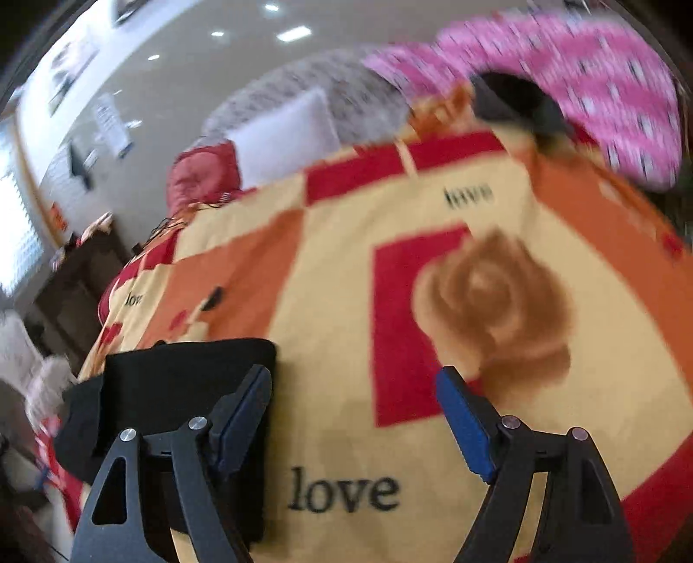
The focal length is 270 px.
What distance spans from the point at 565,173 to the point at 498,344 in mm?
229

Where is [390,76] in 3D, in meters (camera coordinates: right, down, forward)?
(0.132, -0.735, 0.657)

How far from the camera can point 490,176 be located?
240 millimetres

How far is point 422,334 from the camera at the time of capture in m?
0.149

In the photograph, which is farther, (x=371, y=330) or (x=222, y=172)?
(x=222, y=172)

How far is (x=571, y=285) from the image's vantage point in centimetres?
12.9

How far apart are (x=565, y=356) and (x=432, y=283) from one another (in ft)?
0.328

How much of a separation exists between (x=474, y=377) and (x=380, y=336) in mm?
62

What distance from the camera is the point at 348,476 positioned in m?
0.104

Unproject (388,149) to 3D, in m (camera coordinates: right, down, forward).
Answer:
(0.047, -0.186, 0.297)

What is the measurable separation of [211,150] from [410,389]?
3.433ft

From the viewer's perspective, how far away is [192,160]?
0.792m

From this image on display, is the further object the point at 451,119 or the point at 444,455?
the point at 451,119

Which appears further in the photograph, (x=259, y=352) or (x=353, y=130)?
(x=353, y=130)

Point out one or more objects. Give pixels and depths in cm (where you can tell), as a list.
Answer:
- dark cabinet [73, 277]
- pants [181, 381]: 14.7 cm

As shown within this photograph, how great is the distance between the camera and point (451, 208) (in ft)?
0.763

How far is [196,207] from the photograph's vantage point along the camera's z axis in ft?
2.552

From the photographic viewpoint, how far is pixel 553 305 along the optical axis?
4.96 inches
